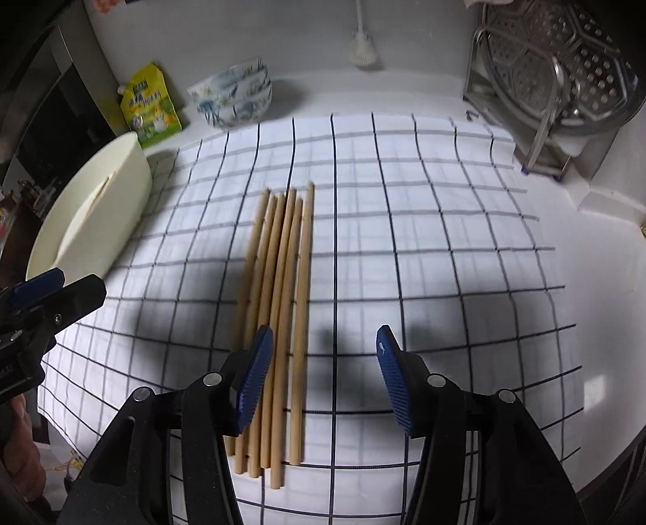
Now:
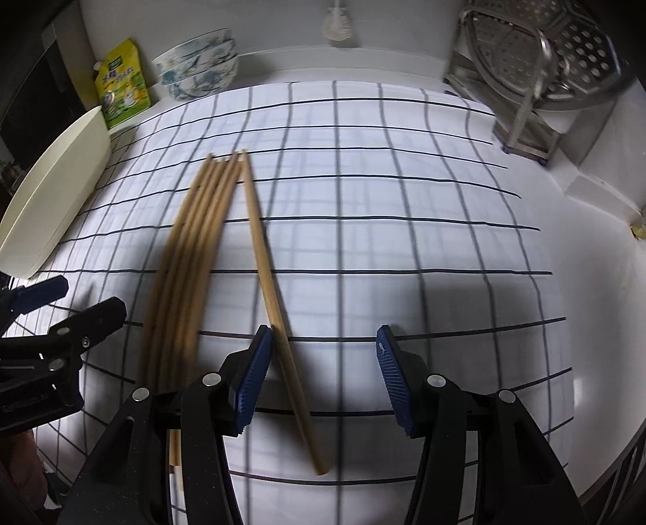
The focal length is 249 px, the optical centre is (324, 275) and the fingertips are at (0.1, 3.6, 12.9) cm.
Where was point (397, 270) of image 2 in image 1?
[441, 295]
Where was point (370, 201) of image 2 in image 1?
[418, 236]
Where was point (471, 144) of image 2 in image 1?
[495, 172]
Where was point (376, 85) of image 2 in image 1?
[410, 119]
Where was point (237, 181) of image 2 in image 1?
[301, 217]
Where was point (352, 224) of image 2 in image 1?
[404, 258]
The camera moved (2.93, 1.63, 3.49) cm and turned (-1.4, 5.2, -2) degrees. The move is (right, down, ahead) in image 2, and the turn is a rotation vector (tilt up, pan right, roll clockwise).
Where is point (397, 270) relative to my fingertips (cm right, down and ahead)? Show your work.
In image 1: (441, 295)
Lens distortion: too large to triangulate
Estimated depth ≈ 14.1 cm
Right of the camera = (x − centre x) × depth / focal length = (397 − 324) × 14.1 / 249 = 4.1 cm
Down from the camera = (y − centre y) × depth / focal length = (270 − 275) × 14.1 / 249 = -0.3 cm
Offset = (right, down, depth) − fingertips = (4.1, -0.3, 14.1) − (0.1, 3.6, 12.9) = (4.0, -3.9, 1.2) cm
Between the fingers? no
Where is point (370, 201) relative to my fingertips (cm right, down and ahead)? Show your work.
In image 1: (418, 236)
Lens distortion: small
Corrected for the turn = (418, 236) rotated by (1.4, -5.2, 2) degrees = (395, 234)
Parallax in y = 234 − 201 = 33 px
Pixels from centre = 234 − 275 = -41 px
Depth = (focal length × move down − pixels from centre × move ahead) / parallax = (249 × 1.63 − (-41) × 3.49) / 33 = (405.87 − (-143.09)) / 33 = 548.96 / 33 = 16.6 cm
Right of the camera ≈ 3.2 cm
Down from the camera ≈ -5.1 cm
Offset = (right, down, depth) − fingertips = (3.2, -5.1, 16.6) − (0.1, 3.6, 12.9) = (3.1, -8.7, 3.7) cm
Between the fingers? no
